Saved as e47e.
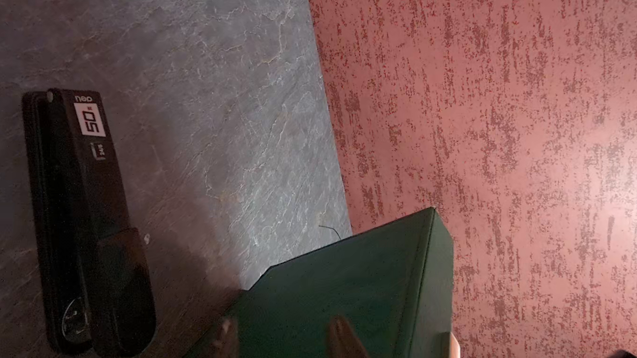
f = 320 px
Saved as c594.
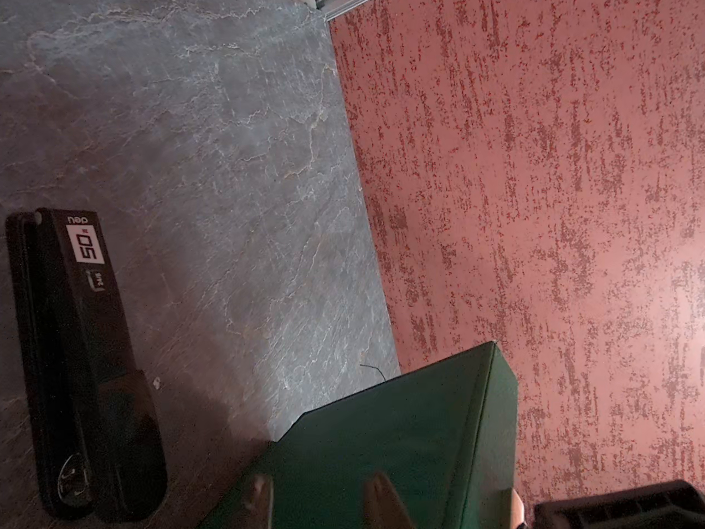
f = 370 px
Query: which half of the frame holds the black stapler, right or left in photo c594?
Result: Left.
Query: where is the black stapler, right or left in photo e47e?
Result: Left.
